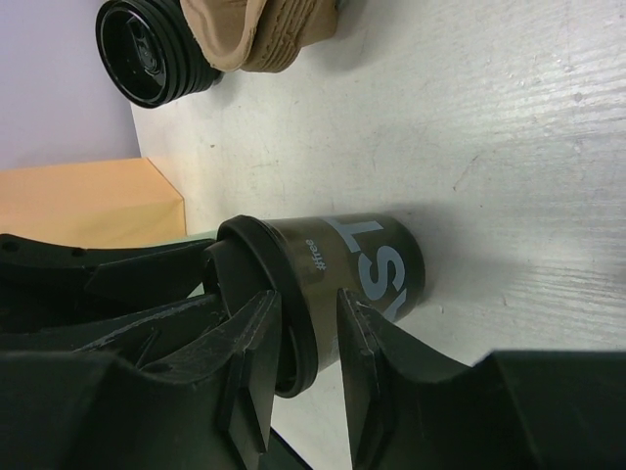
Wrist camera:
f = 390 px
Query: Tell me which of the surface at 601,222 and the surface at 253,187 sits nearer to the lens.
Result: The surface at 601,222
Query: how far away is the surface at 382,33 from the camera in this shot
Report lengths in centimeters.
Result: About 20.8 centimetres
Query: distance from camera to the surface at 189,259, in centimeters?
Result: About 21.6 centimetres
Query: For the log: distance between the surface at 563,126 and the surface at 601,222, in centimeters?
Result: About 3.9 centimetres
